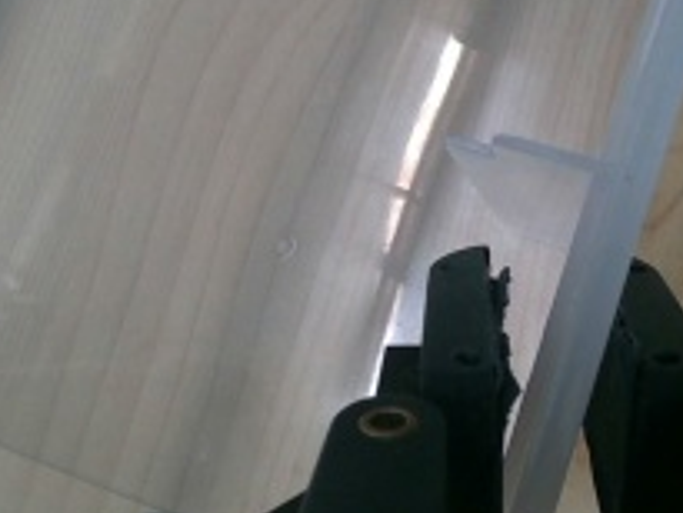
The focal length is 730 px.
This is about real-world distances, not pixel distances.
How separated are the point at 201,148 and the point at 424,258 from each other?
2.53 inches

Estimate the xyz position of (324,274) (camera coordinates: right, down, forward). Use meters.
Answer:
(-0.003, 0.005, 0.182)

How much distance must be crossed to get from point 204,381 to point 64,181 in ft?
0.213

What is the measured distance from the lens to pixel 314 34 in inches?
7.34

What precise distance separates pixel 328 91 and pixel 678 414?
133 mm

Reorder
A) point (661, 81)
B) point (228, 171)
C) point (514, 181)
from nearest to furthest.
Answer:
point (661, 81)
point (514, 181)
point (228, 171)

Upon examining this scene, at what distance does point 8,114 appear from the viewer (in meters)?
0.210

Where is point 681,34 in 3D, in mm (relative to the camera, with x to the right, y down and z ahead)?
(35, -23, 70)

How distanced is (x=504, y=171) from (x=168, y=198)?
8.6 cm

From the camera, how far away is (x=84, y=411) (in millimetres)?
197

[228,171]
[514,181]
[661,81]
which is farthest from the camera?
[228,171]

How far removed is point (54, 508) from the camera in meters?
0.198

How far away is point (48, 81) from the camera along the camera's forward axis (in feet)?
0.680

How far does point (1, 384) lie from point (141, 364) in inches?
1.56

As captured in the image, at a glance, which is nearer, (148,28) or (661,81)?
(661,81)

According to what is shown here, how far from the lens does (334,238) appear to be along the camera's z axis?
18.1 centimetres

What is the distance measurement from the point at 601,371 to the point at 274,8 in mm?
140

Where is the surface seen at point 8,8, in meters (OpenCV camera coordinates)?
(-0.088, -0.067, 0.213)

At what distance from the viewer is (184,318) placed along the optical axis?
0.191m

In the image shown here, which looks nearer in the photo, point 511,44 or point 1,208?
point 511,44

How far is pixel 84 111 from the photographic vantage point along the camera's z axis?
0.203m

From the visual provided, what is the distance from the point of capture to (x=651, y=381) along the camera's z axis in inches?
2.81

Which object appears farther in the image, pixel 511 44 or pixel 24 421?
pixel 24 421
